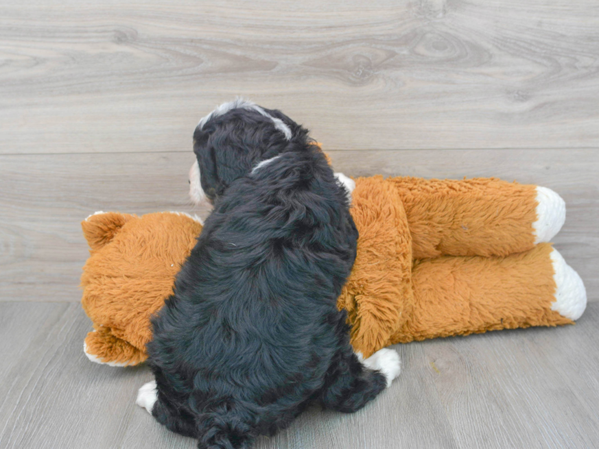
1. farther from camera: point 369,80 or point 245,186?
Point 369,80
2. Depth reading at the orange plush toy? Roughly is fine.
0.70 m
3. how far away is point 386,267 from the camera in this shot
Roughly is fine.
0.70 m
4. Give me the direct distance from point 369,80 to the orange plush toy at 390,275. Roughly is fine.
0.24 m
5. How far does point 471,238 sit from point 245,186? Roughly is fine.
0.29 m
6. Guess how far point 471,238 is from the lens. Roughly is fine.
0.75 m
